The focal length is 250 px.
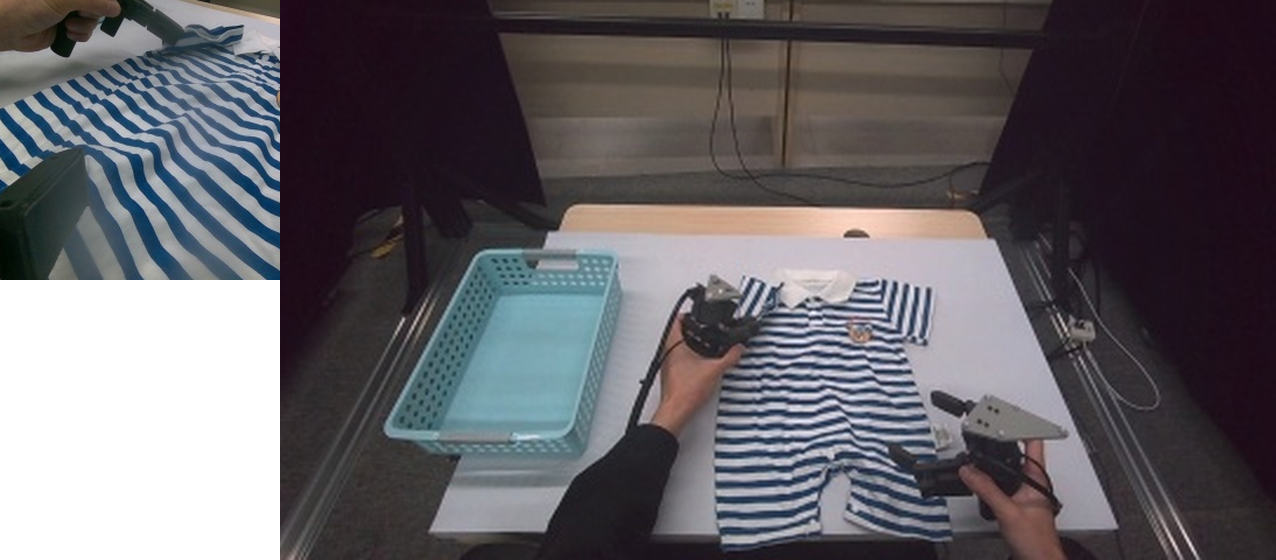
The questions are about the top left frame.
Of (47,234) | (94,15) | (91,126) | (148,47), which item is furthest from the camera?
(148,47)

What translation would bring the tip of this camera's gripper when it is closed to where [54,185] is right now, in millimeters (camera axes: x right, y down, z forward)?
(-49, 6, -37)

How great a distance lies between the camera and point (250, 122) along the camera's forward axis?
21.1 cm

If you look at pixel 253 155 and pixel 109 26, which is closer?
pixel 253 155

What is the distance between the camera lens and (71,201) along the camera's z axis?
0.081 meters

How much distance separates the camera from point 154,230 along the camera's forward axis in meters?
0.143

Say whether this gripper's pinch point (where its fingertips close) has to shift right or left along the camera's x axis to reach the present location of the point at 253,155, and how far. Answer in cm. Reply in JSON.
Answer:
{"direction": "right", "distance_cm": 5.6}

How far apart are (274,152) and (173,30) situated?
0.596ft

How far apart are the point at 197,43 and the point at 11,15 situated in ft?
0.681

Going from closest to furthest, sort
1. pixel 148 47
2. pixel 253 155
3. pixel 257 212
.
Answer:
1. pixel 257 212
2. pixel 253 155
3. pixel 148 47

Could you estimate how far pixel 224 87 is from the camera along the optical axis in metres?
0.248

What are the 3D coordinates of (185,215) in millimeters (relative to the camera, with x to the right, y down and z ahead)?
(28, 46, 154)

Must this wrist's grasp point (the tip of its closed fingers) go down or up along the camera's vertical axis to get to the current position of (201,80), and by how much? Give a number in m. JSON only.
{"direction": "up", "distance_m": 0.075}

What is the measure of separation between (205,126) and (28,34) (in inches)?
8.19

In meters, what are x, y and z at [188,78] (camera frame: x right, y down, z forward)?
(0.056, -0.070, 0.286)

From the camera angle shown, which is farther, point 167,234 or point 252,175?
point 252,175

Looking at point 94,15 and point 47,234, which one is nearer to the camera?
point 47,234

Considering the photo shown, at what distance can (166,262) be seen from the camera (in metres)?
0.132

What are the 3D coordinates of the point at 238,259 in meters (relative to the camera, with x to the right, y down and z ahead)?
(0.053, 0.065, 0.130)

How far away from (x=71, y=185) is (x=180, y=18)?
18.12 inches

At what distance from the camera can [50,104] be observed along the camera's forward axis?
272 mm

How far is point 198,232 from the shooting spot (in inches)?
5.71

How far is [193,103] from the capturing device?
9.61 inches

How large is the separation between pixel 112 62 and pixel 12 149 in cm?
17.1

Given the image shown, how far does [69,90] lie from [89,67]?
0.201ft

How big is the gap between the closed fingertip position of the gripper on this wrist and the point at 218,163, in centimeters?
7.5

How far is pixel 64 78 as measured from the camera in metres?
0.318
